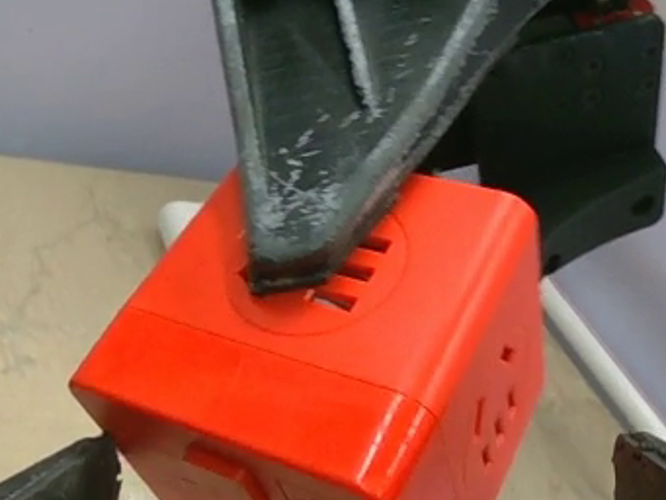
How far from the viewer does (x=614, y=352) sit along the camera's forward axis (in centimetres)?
80.4

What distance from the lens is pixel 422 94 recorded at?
142 mm

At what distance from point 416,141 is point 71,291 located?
0.49 m

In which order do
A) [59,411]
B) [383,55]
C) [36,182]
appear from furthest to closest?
1. [36,182]
2. [59,411]
3. [383,55]

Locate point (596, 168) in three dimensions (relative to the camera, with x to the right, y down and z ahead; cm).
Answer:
(7.1, -2.2, 22.6)

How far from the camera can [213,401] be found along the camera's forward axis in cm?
12.7

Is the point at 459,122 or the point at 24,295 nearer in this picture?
the point at 459,122

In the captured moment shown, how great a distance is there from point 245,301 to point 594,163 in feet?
0.42

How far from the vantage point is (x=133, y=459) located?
14.7 cm

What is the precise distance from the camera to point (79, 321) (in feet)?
1.86

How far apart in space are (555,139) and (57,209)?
0.50 metres

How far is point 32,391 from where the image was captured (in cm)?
50.7

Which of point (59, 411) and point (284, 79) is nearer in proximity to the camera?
point (284, 79)

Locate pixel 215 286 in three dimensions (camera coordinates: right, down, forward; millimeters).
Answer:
(-19, 6, 140)

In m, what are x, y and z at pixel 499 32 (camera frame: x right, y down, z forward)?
(0.030, -0.039, 0.154)

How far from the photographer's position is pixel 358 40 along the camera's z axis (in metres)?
0.15

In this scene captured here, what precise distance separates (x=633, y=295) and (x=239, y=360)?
2.384 feet

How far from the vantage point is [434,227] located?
0.452ft

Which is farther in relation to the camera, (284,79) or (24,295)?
(24,295)

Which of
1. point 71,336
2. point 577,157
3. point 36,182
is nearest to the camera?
point 577,157

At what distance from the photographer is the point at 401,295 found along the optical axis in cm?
13.1

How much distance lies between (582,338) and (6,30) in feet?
1.84

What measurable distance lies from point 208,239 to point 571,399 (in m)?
0.65
